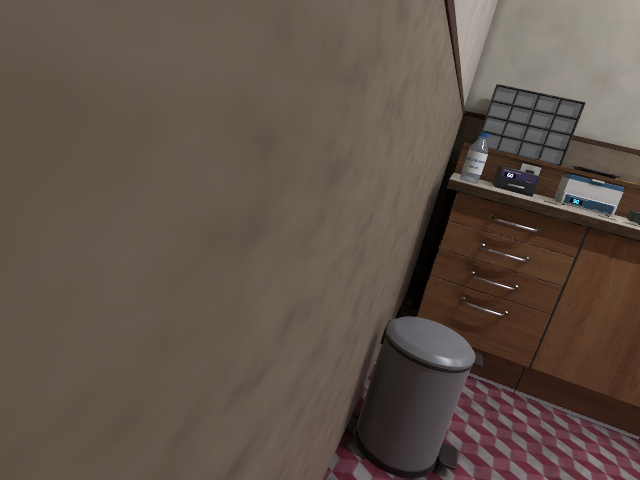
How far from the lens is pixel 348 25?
26.8cm

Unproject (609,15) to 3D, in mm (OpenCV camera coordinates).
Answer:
(1383, -1072, 2087)

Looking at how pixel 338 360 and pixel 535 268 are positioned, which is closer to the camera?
pixel 338 360

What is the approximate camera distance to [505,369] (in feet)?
5.801

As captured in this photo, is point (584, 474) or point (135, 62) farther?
point (584, 474)

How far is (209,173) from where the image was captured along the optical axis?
0.172 meters

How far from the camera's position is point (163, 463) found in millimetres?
213

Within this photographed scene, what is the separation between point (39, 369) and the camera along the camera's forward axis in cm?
12.1

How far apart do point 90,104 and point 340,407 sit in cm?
95.4

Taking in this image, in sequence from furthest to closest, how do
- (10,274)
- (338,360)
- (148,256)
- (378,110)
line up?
(338,360) → (378,110) → (148,256) → (10,274)

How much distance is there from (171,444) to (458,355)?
1023 mm

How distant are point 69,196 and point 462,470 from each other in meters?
1.426

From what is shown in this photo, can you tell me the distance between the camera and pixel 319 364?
0.543 metres

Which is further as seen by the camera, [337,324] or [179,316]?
[337,324]

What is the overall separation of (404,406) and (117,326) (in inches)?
43.68

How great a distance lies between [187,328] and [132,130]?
9.8 centimetres

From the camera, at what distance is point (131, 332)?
15.6 centimetres

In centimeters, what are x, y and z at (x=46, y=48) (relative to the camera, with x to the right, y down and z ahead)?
(-5.9, -4.2, 9.5)

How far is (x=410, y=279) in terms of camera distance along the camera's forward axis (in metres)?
2.580

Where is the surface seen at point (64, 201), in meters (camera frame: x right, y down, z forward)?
(-0.065, -0.010, 0.112)

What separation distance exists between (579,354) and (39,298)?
1.859 metres

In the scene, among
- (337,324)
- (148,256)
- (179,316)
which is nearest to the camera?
(148,256)

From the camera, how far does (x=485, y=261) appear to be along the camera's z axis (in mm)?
1652
